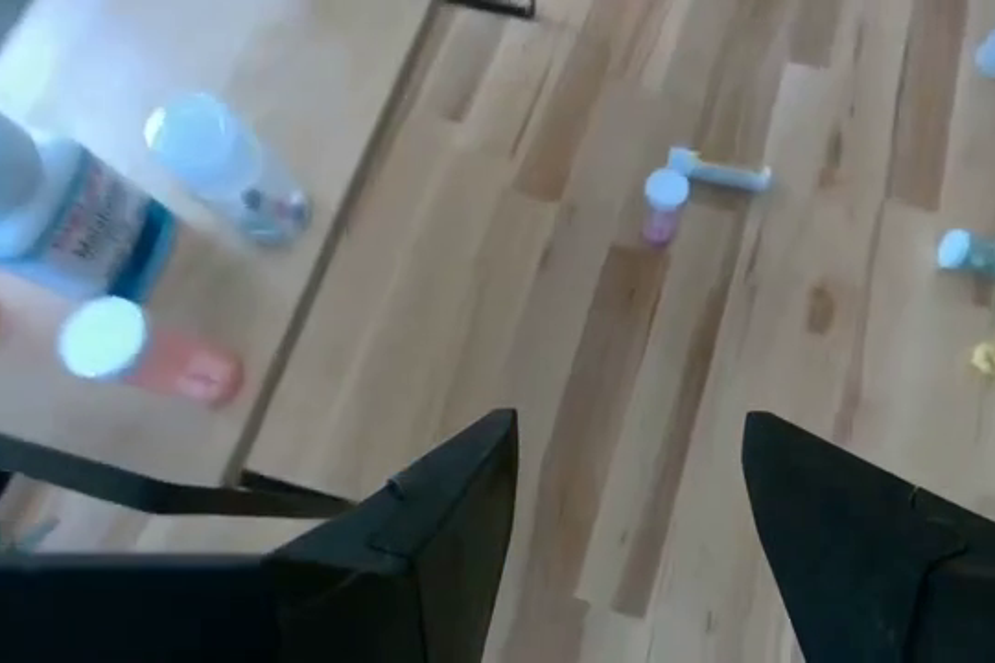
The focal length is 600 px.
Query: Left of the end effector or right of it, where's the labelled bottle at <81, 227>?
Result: Left
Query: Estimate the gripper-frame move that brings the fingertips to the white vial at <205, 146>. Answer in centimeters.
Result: Left by 14.7 cm, then up by 4.7 cm, then forward by 12.4 cm
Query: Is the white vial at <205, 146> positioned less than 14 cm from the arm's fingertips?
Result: No
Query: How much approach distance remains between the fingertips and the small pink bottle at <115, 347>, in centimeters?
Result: 7.5 cm
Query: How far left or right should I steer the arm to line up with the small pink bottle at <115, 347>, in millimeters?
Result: Left by 158 mm
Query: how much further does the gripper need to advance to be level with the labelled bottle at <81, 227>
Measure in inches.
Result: 4.6 in
